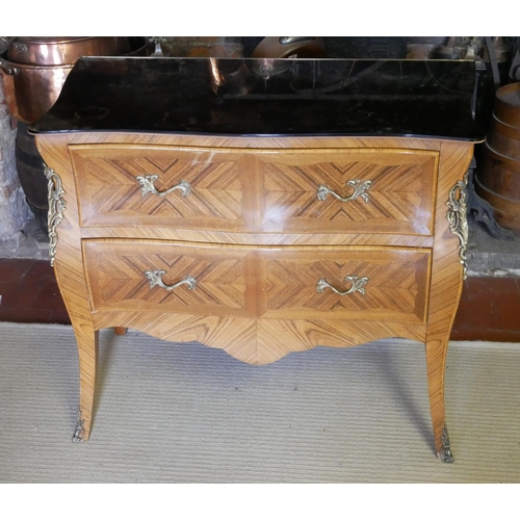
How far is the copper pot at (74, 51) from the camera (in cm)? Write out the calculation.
Edges: (6, 51), (129, 51)
Physical size ≈ 37.6 cm
Apparent size = 129 - 6 = 123 px
Focal length ≈ 680 px
Depth = focal length × physical size / apparent size = 680 × 37.6 / 123 = 207.9 cm
